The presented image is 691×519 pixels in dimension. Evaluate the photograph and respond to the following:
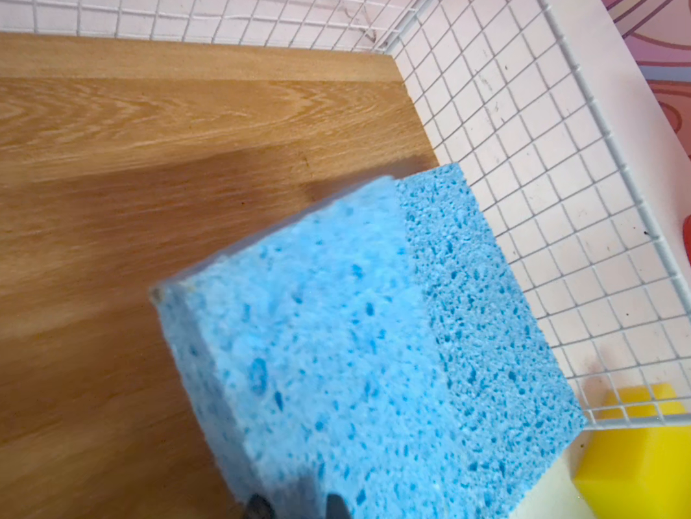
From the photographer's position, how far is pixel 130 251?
12.6cm

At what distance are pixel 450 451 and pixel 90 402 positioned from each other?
108 millimetres

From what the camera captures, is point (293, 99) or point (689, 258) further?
point (689, 258)

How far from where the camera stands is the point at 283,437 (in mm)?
94

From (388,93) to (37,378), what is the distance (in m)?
0.19

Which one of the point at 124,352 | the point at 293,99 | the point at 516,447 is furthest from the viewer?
the point at 293,99

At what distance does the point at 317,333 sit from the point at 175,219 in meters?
0.06

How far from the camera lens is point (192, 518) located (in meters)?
0.11

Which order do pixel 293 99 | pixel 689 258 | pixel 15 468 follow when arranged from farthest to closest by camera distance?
pixel 689 258
pixel 293 99
pixel 15 468

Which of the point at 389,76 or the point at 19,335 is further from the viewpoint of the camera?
the point at 389,76

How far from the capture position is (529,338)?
0.20m

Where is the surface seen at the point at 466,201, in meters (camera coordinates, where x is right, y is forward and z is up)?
(0.053, 0.205, 0.024)

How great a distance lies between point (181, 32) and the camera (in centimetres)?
17.1

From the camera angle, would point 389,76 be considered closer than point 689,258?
Yes

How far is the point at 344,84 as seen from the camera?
211 millimetres

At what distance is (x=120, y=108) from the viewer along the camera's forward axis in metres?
0.14

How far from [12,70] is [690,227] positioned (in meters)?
0.49

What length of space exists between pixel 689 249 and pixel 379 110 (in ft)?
1.09

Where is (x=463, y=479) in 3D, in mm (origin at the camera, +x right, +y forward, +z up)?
(37, 144, -66)

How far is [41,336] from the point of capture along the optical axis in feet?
0.35

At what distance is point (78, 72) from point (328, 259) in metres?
0.10

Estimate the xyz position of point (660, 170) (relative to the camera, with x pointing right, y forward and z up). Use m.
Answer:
(0.285, 0.441, 0.075)

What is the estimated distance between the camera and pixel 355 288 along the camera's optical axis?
0.416ft
